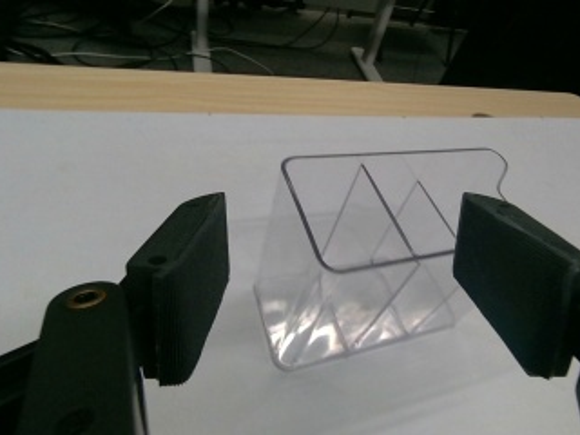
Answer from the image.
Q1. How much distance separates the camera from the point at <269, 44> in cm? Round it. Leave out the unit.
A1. 171

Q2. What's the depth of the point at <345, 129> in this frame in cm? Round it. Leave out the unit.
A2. 36

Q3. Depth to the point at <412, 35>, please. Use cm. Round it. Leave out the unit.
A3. 208

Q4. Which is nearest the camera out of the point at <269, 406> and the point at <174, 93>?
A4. point at <269, 406>

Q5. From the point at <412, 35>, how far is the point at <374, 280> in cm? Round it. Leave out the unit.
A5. 227

